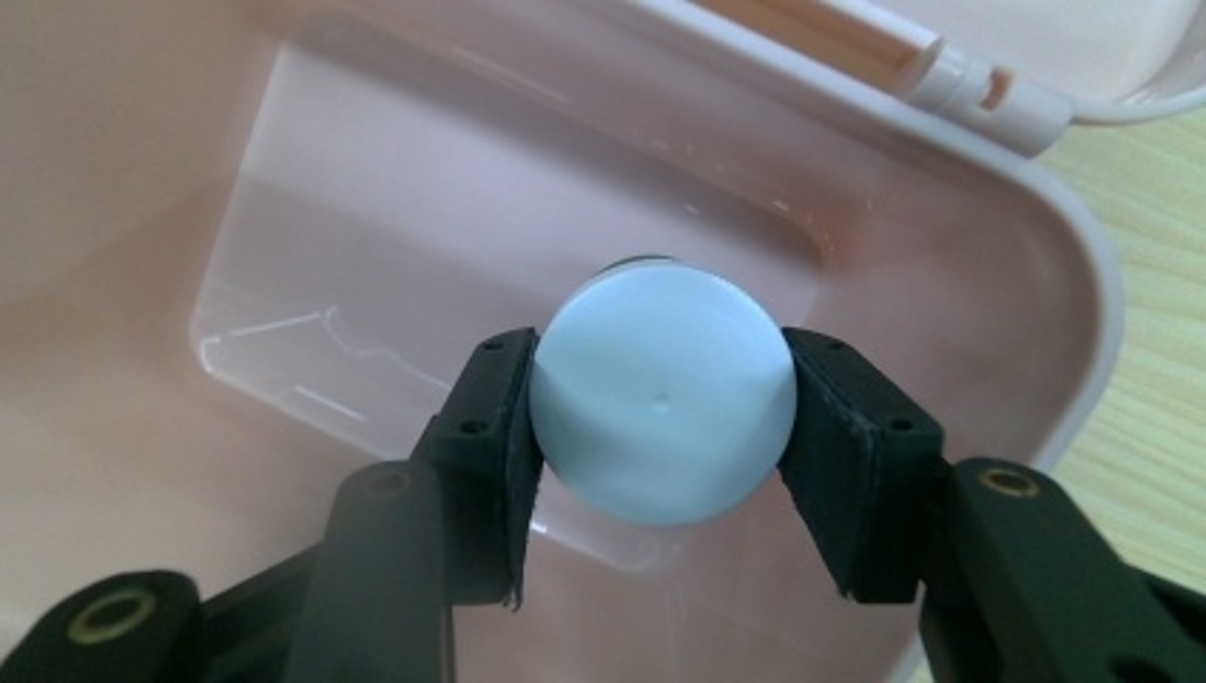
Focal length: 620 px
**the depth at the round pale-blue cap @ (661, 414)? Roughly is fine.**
4 in

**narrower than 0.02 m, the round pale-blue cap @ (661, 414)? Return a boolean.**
False

